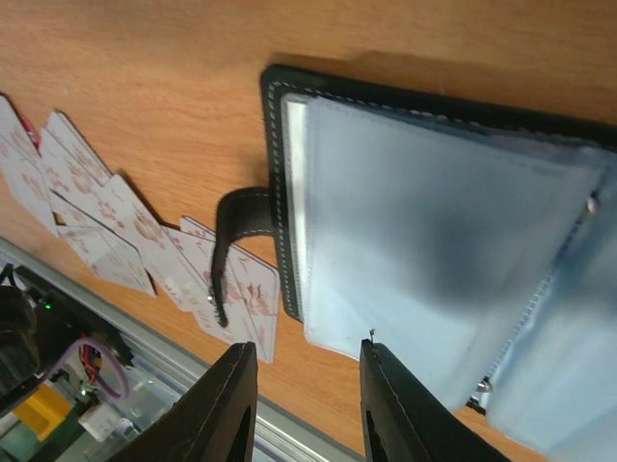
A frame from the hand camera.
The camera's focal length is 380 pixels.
[request] Shift the hand to face the card seen at column 61, row 129: how much over and up or down in m? Leave out the unit. Positive means left and down.
[reply] [+0.124, -0.035]
[request] Along the line the hand is pointing, how far ahead of the fingertips does the card seen at column 61, row 129 lie in m? Leave out the unit.
[reply] 0.118
